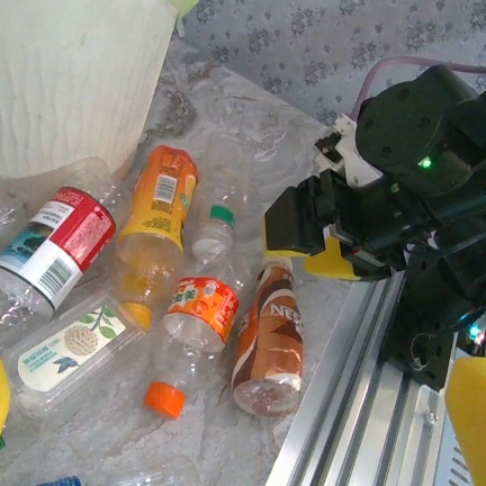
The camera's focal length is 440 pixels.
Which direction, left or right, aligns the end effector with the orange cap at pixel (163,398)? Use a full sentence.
To center on the orange cap at pixel (163,398), the arm must translate left.
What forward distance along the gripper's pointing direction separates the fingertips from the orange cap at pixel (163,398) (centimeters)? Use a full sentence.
The forward distance from the fingertips along the approach axis to the orange cap at pixel (163,398) is 17.3 cm.
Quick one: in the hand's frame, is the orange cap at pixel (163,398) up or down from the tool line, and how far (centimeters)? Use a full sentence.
The up/down offset of the orange cap at pixel (163,398) from the tool axis, in the gripper's own frame, is 19.8 cm down.
